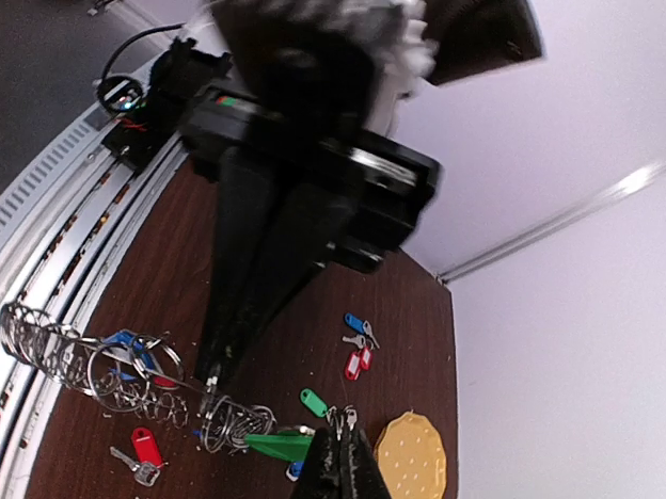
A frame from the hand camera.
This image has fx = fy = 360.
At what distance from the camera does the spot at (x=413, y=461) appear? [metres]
That's 0.524 metres.

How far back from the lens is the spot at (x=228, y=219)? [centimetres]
11.0 centimetres.

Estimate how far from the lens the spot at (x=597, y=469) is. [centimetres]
I'd say 42.8 centimetres.

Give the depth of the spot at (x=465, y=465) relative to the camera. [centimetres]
About 61.8 centimetres from the camera.

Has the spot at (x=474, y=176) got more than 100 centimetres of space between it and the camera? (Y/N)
N

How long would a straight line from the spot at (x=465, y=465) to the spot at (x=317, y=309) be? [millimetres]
It's about 466 millimetres.

